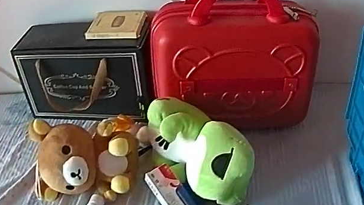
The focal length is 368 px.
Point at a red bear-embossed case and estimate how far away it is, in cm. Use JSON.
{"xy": [234, 72], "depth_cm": 62.4}
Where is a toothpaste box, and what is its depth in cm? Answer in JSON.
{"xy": [177, 198], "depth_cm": 56.3}
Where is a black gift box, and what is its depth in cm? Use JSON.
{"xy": [81, 75], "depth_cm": 68.9}
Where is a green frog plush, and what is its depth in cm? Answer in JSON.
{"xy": [204, 152], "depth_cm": 53.3}
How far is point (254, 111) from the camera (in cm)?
68.1
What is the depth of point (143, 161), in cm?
68.6
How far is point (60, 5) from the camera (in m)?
0.721
